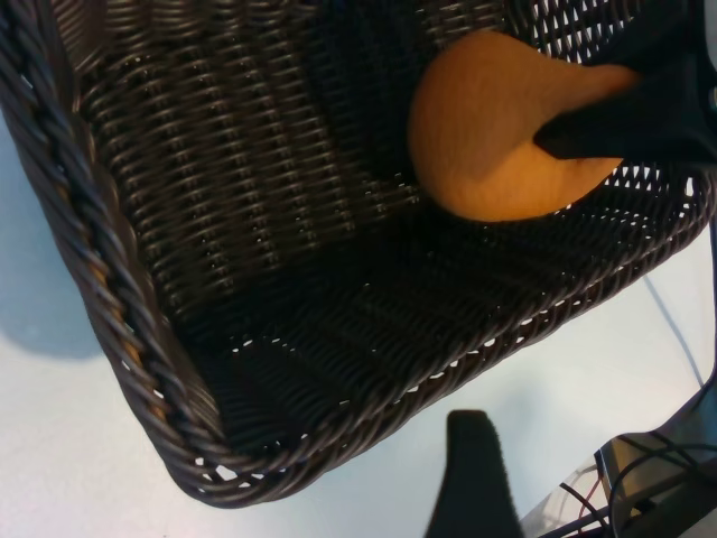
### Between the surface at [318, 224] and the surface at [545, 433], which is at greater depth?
The surface at [545, 433] is deeper.

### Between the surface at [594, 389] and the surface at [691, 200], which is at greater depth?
The surface at [594, 389] is deeper.

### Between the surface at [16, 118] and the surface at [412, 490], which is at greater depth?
The surface at [412, 490] is deeper.

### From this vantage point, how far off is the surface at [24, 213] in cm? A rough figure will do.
The depth is 22 centimetres.

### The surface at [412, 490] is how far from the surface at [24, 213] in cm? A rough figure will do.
Looks like 25 centimetres.

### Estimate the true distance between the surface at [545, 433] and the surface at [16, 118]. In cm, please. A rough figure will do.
Approximately 34 centimetres.

